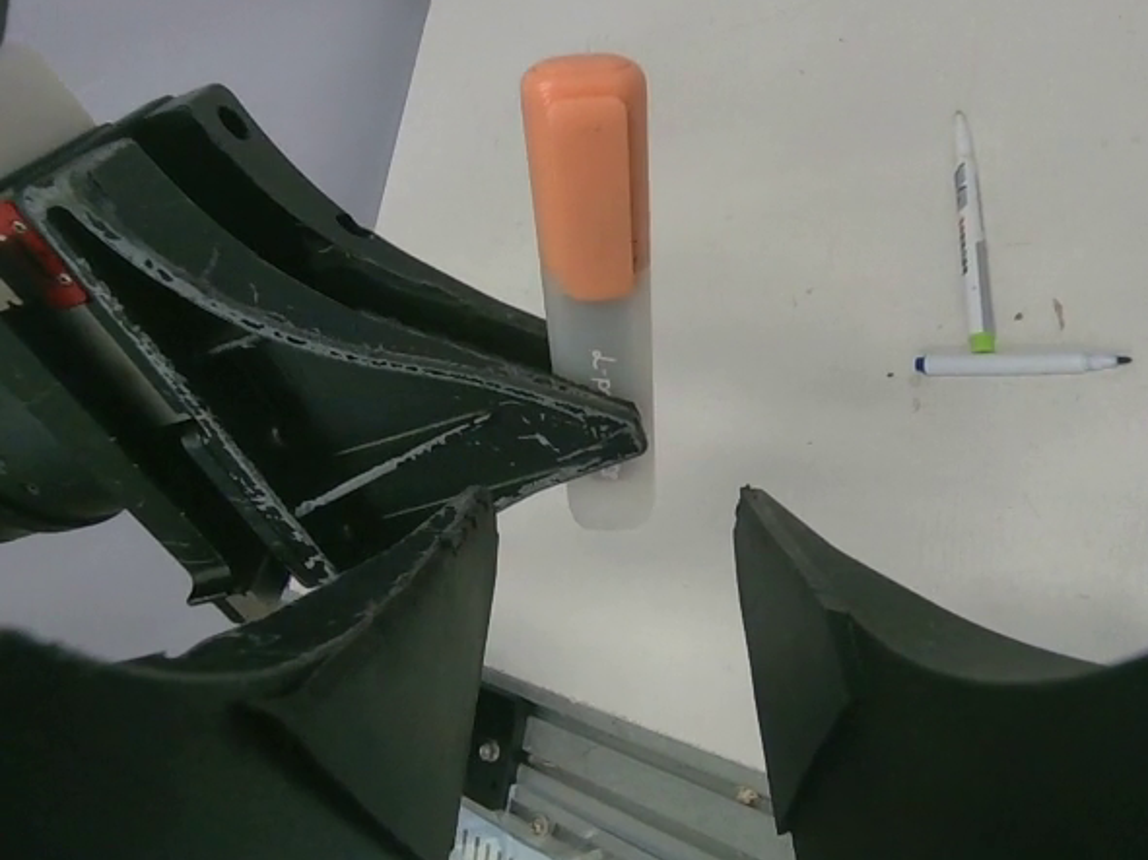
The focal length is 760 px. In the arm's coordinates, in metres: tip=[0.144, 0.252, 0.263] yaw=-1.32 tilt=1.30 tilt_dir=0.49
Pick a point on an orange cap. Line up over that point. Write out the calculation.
Orange cap: at (585, 101)
Spot straight below the gripper: (977, 600)
Offset right in the picture ≈ 0.019 m (as if seen from straight overhead; perspective puts the point's pixel left of the landing spot)
Offset up in the picture ≈ 0.066 m
Picture right, in the arm's axes = (cos(yaw), sin(yaw)) = (cos(-1.32), sin(-1.32)) = (0.248, -0.969)
Picture up, in the arm's axes = (-sin(yaw), cos(yaw)) = (0.969, 0.248)
Move = offset right × picture right + offset up × picture up = 0.019 × (0.248, -0.969) + 0.066 × (0.969, 0.248) = (0.069, -0.002) m
New position = tip + move = (0.144, 0.252) + (0.069, -0.002) = (0.213, 0.250) m
Distance to move = √(0.069² + (-0.002)²) = 0.069 m
Lined up before moving (within 0.02 m)? 0.069 ≥ 0.02, so no
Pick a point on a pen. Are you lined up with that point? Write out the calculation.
Pen: at (974, 253)
Spot straight below the gripper: (977, 600)
Offset right in the picture ≈ 0.024 m
Offset up in the picture ≈ 0.158 m
Picture right, in the arm's axes = (cos(yaw), sin(yaw)) = (cos(-1.32), sin(-1.32)) = (0.248, -0.969)
Picture up, in the arm's axes = (-sin(yaw), cos(yaw)) = (0.969, 0.248)
Move = offset right × picture right + offset up × picture up = 0.024 × (0.248, -0.969) + 0.158 × (0.969, 0.248) = (0.159, 0.016) m
New position = tip + move = (0.144, 0.252) + (0.159, 0.016) = (0.303, 0.268) m
Distance to move = √(0.159² + 0.016²) = 0.160 m
Lined up (within 0.02 m)? 0.160 ≥ 0.02, so no
